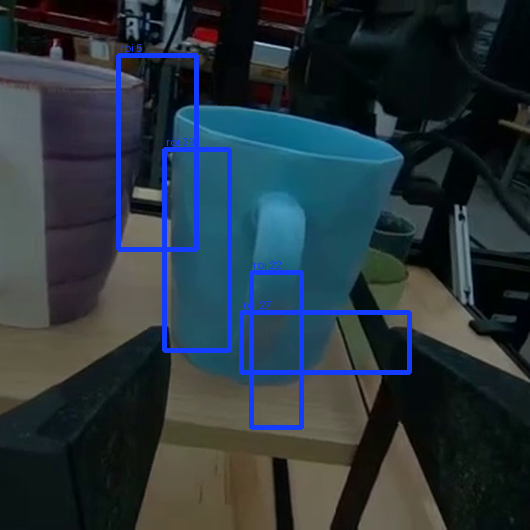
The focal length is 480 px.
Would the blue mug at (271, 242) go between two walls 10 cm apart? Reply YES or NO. YES.
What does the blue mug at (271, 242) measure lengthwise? 12.3 cm.
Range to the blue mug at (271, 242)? 13.6 cm.
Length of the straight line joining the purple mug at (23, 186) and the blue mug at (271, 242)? 9.0 cm.
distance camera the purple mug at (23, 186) 16.2 cm.
